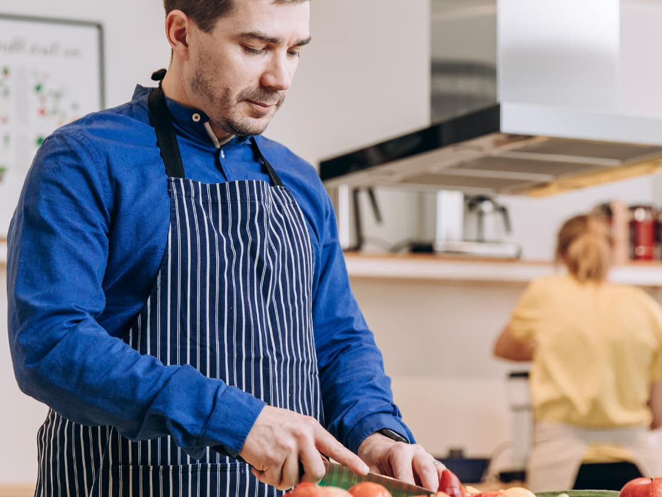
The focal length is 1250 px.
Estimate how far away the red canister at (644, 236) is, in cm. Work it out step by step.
Endpoints: (642, 205), (642, 260)
True span ~ 20.5 cm
Apparent span = 260 - 205 = 55 px
Depth = focal length * true span / apparent span = 1250 * 20.5 / 55 = 465.9 cm
